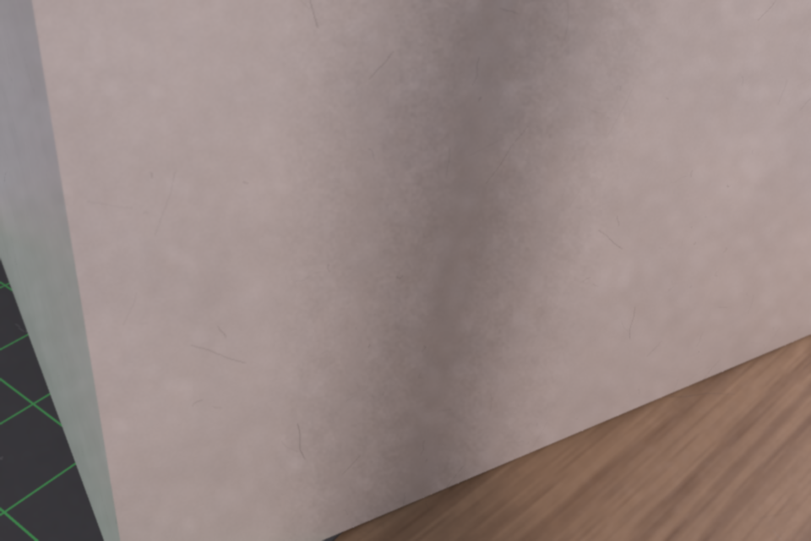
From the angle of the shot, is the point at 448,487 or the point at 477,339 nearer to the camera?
the point at 477,339

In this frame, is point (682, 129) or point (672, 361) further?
point (672, 361)

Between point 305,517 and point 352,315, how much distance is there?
88mm

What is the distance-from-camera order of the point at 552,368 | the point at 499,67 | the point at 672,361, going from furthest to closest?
the point at 672,361
the point at 552,368
the point at 499,67

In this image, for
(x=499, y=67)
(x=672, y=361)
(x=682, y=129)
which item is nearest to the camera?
(x=499, y=67)

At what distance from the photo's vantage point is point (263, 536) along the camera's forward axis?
29.9 centimetres

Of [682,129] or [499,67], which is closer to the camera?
[499,67]

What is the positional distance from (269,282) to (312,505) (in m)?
0.104

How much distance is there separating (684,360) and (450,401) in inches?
5.36

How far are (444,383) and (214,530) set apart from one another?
0.092 meters

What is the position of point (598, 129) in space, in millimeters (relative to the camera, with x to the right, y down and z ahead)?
(62, -45, 274)

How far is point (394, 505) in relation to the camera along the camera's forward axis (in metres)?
0.332

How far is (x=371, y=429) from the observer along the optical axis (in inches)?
11.73

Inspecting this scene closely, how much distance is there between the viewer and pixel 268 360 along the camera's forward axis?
25.4cm

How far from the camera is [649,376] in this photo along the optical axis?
1.256 feet

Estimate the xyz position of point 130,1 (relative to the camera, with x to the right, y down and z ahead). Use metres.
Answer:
(-0.057, -0.055, 0.177)

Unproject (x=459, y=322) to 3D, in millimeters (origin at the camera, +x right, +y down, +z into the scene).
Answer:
(18, 18, 291)

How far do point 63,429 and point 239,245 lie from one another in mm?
173

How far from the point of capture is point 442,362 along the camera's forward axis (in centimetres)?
29.8

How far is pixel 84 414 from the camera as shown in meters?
0.267

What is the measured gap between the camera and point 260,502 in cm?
28.8

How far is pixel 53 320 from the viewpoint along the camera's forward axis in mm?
280

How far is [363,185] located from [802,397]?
28.0 cm
